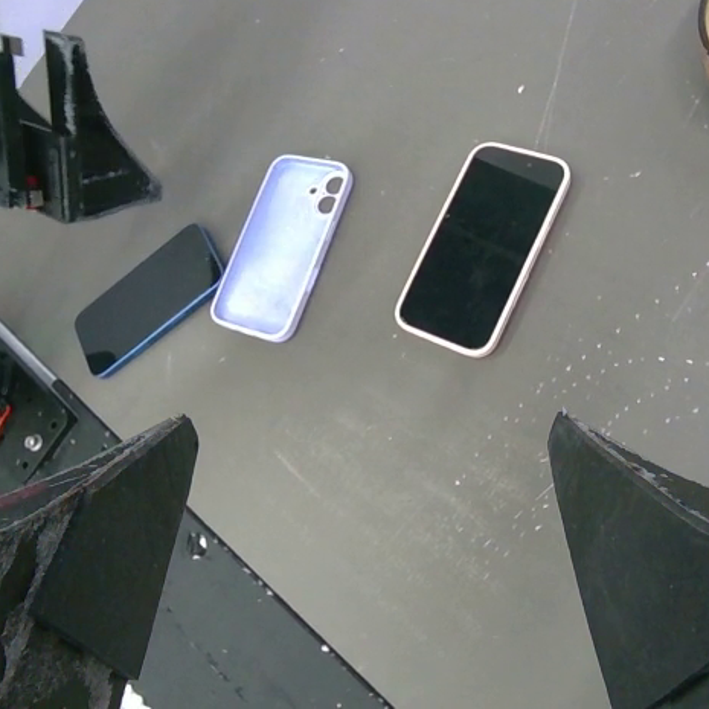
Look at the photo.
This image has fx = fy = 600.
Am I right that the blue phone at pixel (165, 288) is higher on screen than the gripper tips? Yes
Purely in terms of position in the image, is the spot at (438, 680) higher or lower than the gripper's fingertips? Lower
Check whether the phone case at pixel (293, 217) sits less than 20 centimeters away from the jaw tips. No
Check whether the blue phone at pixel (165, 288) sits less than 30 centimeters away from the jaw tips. No
